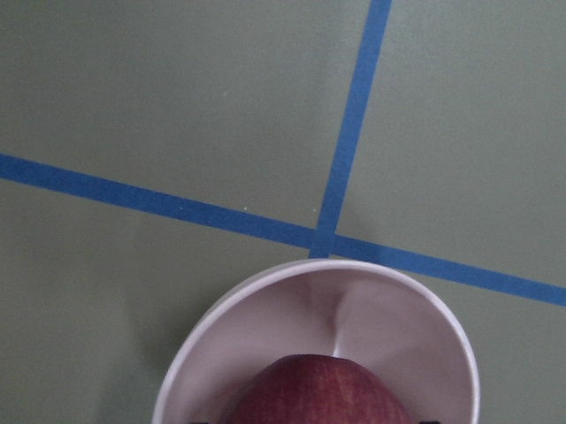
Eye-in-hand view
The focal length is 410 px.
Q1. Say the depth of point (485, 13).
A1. 19.8 cm

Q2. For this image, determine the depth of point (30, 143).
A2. 16.9 cm

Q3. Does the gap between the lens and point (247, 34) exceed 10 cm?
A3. Yes

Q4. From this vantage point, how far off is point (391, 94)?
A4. 19.4 cm

